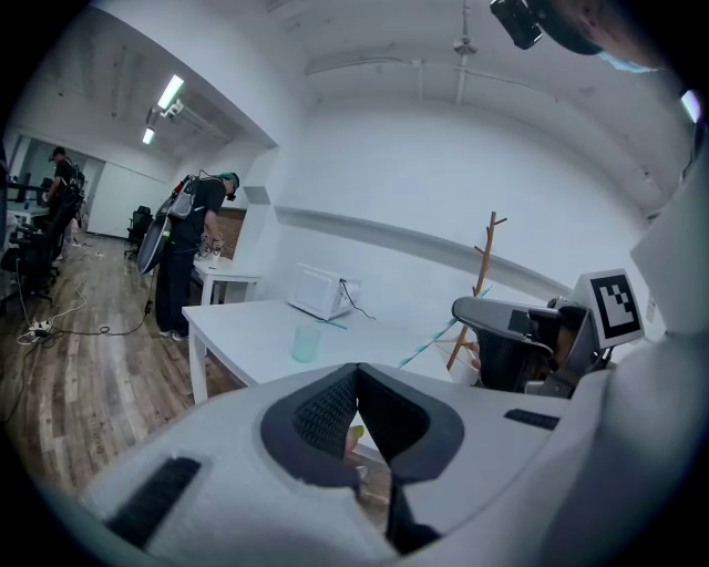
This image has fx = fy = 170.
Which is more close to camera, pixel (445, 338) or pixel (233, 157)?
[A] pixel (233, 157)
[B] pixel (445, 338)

B

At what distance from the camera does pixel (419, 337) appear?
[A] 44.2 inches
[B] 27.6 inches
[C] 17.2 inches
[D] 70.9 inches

A

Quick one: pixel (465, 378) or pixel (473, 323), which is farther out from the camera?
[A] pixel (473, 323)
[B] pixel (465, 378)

B

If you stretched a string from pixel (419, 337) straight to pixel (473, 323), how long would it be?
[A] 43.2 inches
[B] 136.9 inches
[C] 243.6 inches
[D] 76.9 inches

A

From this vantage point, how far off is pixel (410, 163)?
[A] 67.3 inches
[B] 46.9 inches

B

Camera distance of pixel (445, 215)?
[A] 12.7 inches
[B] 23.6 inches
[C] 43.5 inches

C

